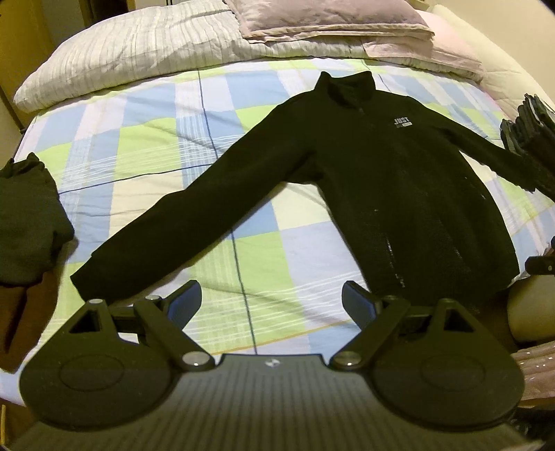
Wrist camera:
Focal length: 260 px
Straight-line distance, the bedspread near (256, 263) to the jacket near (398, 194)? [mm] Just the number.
304
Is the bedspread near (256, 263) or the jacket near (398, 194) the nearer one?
bedspread
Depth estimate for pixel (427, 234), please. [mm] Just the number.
435
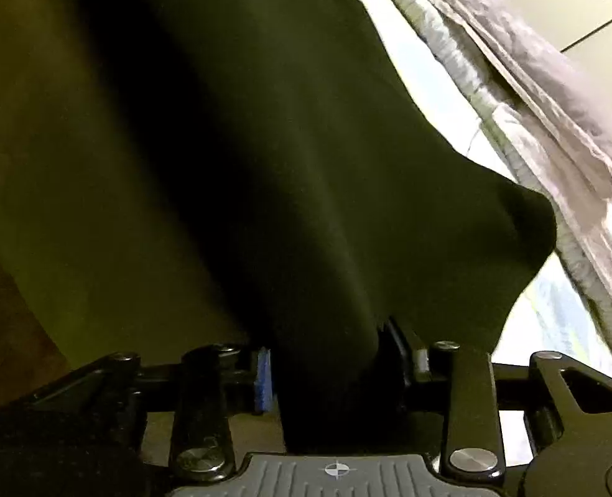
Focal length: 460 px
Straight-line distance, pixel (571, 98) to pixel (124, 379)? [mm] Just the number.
1022
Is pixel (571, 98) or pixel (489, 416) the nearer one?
pixel (489, 416)
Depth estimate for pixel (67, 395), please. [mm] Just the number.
71
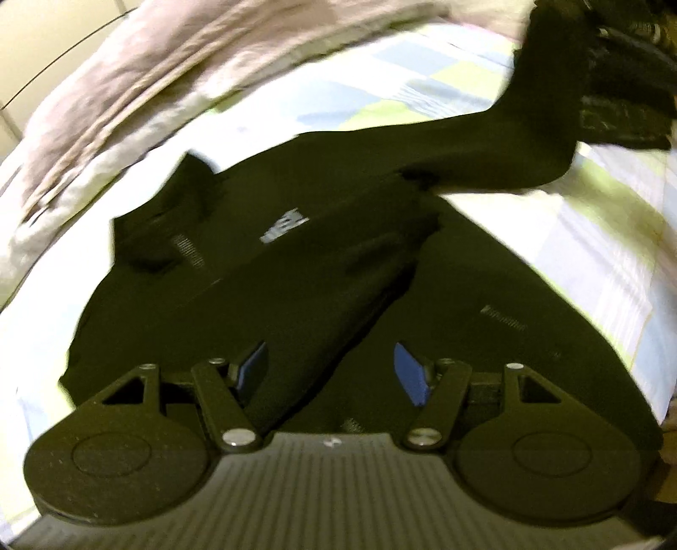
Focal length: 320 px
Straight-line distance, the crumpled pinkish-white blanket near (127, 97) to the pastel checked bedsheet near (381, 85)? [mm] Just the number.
473
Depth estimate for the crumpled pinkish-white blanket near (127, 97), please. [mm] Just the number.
400
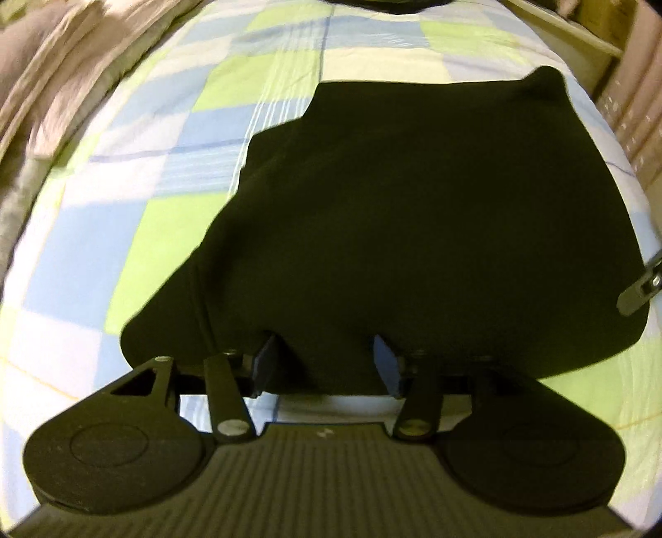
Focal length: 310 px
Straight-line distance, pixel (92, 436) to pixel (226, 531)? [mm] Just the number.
40
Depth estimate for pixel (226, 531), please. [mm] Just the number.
34
